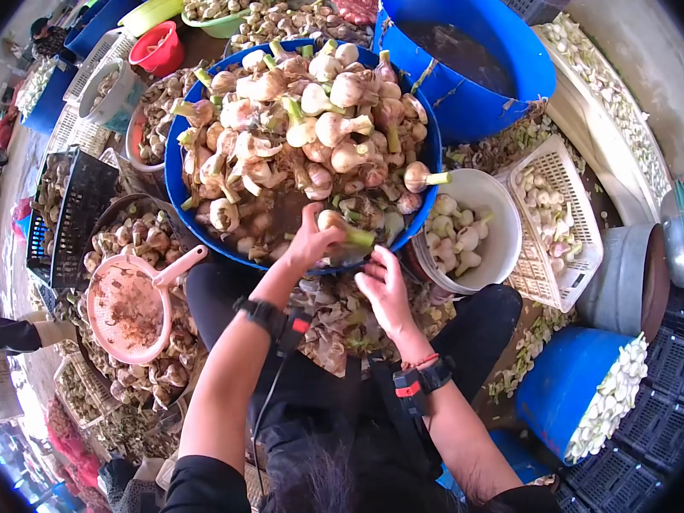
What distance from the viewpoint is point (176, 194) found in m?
0.47

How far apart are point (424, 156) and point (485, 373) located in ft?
1.59

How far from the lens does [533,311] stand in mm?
958

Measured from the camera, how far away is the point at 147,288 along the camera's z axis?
0.47 meters

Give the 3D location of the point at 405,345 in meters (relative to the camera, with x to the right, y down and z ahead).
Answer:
(0.089, 0.125, 0.346)

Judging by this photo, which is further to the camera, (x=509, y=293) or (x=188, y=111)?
(x=509, y=293)

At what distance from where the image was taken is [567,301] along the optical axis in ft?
2.23

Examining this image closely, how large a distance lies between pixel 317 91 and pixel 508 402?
4.774 ft

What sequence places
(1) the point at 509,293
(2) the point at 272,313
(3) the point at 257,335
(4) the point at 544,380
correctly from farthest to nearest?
(4) the point at 544,380 > (1) the point at 509,293 > (2) the point at 272,313 > (3) the point at 257,335

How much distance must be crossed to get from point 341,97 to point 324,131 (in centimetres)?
6.5

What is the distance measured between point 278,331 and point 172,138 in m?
0.50

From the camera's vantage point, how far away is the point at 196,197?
491 millimetres

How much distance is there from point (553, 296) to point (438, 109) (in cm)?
71.8

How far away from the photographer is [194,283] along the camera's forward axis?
423 millimetres

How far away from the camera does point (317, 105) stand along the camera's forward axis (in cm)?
38.7

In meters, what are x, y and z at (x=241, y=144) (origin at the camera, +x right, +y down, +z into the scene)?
(-0.165, -0.184, 0.381)

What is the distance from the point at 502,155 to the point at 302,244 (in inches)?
34.59

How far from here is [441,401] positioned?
1.003ft

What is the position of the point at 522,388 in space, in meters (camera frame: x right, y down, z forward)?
(0.852, 0.634, 0.911)

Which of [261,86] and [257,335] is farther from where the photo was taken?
[261,86]

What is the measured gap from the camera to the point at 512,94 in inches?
28.31

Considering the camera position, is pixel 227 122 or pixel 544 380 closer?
pixel 227 122

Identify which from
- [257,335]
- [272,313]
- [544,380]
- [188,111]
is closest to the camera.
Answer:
[257,335]
